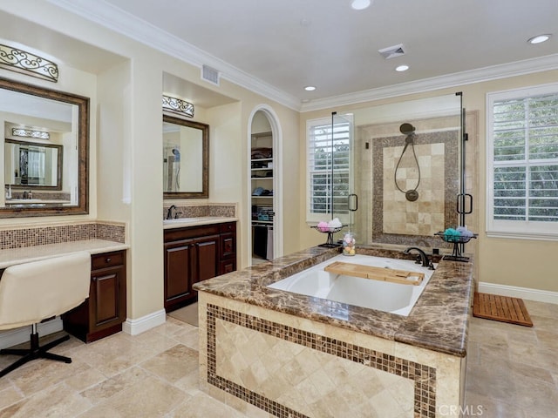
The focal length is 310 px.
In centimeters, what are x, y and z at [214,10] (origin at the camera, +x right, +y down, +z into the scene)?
(-52, -158, 246)

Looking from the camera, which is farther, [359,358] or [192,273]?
[192,273]

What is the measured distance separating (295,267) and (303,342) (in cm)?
97

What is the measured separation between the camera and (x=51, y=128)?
8.96ft

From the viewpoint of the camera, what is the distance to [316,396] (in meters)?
1.41

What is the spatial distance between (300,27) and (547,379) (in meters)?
3.18

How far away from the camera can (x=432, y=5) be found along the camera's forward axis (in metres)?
2.38

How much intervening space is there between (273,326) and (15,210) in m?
2.37

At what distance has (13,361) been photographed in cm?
222

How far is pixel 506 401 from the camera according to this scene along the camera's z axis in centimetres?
181

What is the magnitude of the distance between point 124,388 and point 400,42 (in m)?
3.58

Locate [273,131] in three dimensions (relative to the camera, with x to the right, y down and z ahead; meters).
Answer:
(-0.08, -1.15, 4.55)

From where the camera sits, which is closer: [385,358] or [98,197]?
[385,358]

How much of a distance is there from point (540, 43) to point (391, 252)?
2479 mm

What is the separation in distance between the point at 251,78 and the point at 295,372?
3395 mm

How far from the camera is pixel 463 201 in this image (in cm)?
312

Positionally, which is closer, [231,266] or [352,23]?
[352,23]

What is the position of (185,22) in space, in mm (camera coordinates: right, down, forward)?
(-791, -1579, 2615)

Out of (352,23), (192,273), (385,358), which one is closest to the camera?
(385,358)

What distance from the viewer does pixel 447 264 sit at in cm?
246

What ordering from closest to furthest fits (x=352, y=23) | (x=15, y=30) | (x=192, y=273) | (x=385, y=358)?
1. (x=385, y=358)
2. (x=15, y=30)
3. (x=352, y=23)
4. (x=192, y=273)

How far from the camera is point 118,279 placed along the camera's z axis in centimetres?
263

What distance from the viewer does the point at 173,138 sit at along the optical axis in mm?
3760
